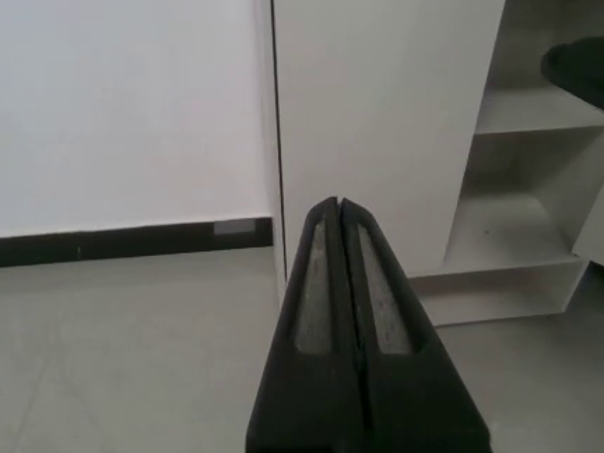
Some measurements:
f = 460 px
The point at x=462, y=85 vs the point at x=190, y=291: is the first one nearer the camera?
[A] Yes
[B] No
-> A
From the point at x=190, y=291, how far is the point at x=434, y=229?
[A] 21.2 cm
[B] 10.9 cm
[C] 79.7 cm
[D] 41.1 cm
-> D
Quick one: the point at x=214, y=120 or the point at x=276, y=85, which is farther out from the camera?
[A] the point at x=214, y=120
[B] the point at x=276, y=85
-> A
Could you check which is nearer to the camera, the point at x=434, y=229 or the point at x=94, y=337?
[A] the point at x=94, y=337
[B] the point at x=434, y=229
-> B
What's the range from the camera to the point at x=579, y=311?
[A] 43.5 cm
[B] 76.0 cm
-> B
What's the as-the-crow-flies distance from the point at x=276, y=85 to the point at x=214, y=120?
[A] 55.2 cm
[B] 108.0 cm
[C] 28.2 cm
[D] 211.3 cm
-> C
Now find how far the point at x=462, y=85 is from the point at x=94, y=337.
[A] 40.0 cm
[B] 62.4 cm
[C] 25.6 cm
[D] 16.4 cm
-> B
